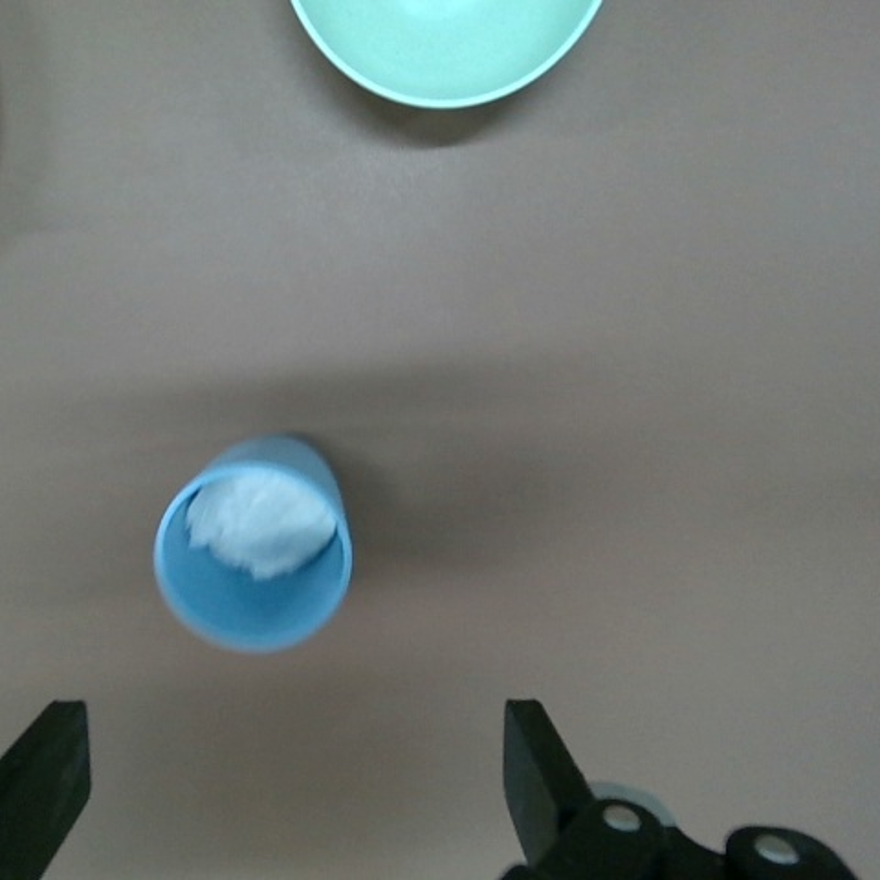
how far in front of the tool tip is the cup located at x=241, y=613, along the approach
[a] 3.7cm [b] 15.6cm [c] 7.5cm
b

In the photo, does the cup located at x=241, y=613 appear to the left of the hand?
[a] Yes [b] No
a

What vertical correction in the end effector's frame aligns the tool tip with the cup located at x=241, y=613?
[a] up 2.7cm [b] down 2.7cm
b

